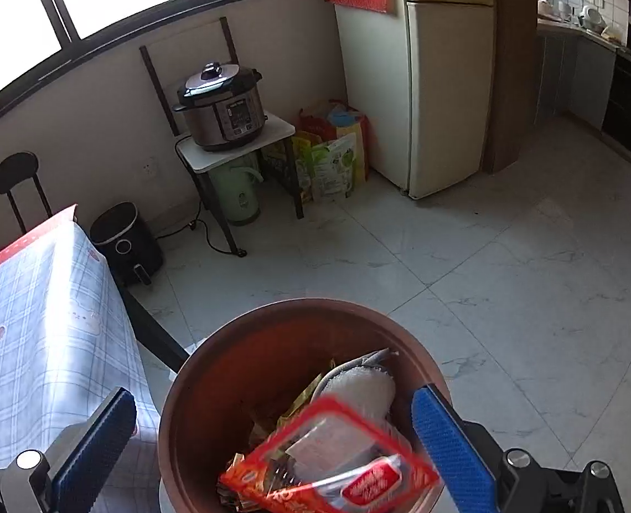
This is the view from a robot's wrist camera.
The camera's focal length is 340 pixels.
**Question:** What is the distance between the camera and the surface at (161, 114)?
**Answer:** 1213 millimetres.

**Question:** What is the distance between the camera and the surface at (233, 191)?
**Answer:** 1341 millimetres.

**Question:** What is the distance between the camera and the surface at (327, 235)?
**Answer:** 1379 millimetres.

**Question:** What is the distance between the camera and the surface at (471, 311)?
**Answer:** 1076 millimetres.

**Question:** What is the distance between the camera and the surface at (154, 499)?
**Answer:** 231 millimetres.

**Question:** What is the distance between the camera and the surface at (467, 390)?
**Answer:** 896 millimetres.

